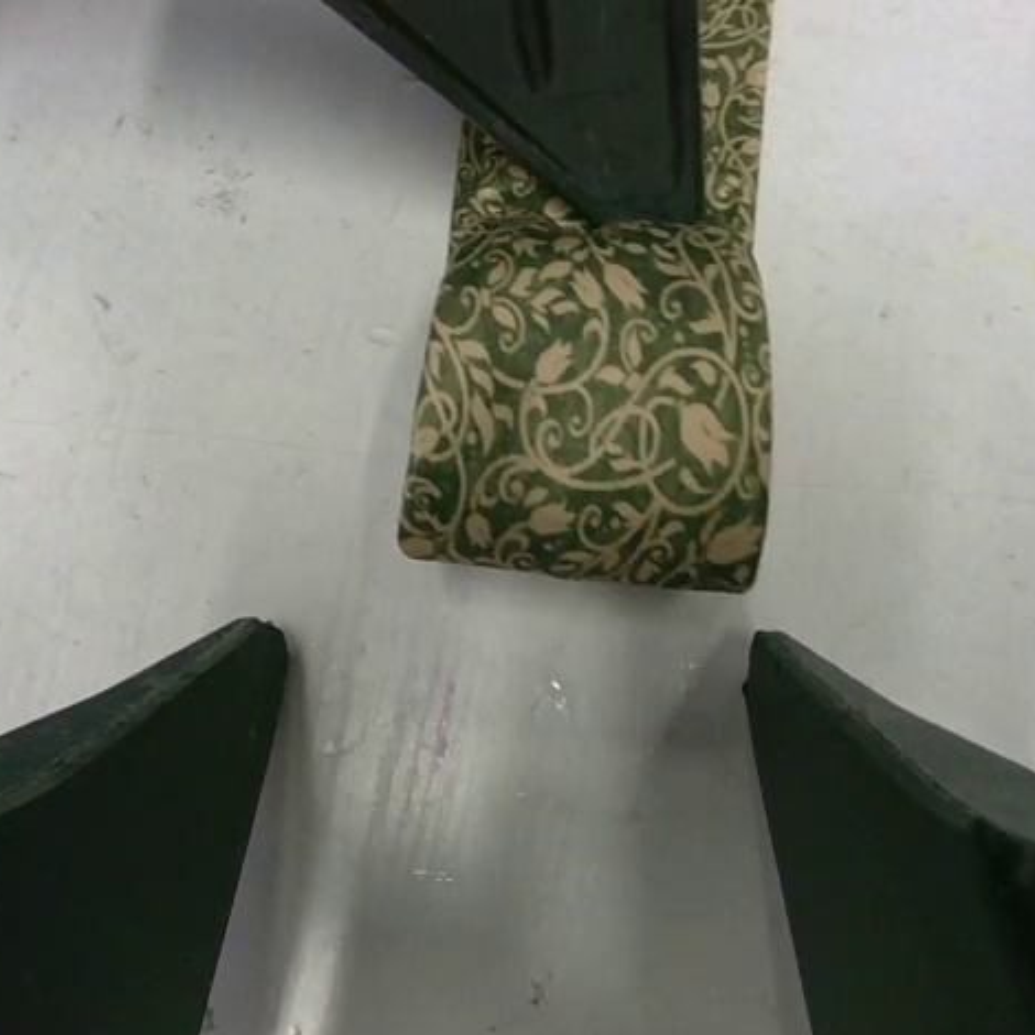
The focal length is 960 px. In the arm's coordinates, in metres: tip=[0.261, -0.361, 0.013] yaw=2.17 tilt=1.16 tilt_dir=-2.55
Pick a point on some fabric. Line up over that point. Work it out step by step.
Fabric: at (591, 419)
Going straight down, the gripper lands at: (511, 652)
Gap right in the picture ~ 0.012 m
Gap up in the picture ~ 0.022 m
Picture right, in the arm's axes = (cos(yaw), sin(yaw)) = (cos(2.17), sin(2.17)) = (-0.564, 0.826)
Picture up, in the arm's axes = (-sin(yaw), cos(yaw)) = (-0.826, -0.564)
Move = gap right * picture right + gap up * picture up = 0.012 * (-0.564, 0.826) + 0.022 * (-0.826, -0.564) = (-0.025, -0.002) m
New position = tip + move = (0.261, -0.361) + (-0.025, -0.002) = (0.236, -0.363) m
Distance to move = sqrt((-0.025)**2 + (-0.002)**2) = 0.025 m
Lined up before moving (within 0.02 m)? 0.025 >= 0.02, so no
